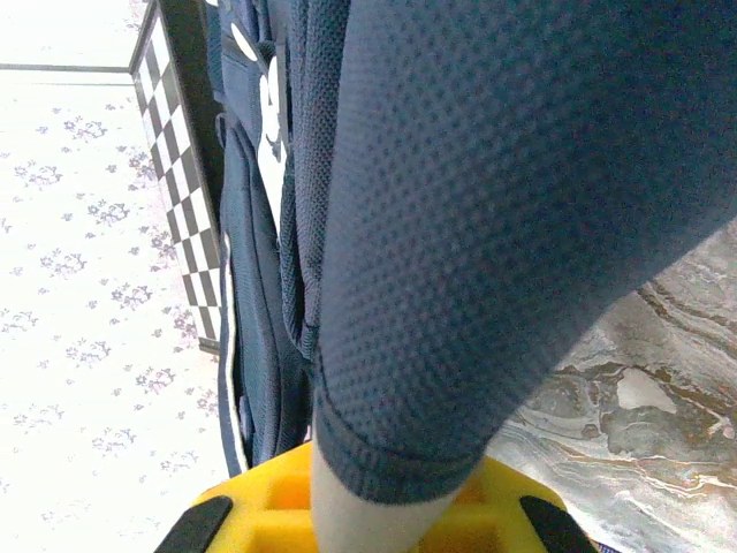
- distant one of the spot at (527, 495), the spot at (23, 351): the spot at (23, 351)
- sensor-to-spot at (507, 250) distance: 4.6 cm
- distance between the spot at (527, 495) and the spot at (165, 495): 64.1 cm
- the spot at (39, 388) camera depth: 52.5 cm
- depth of the spot at (107, 462): 55.0 cm
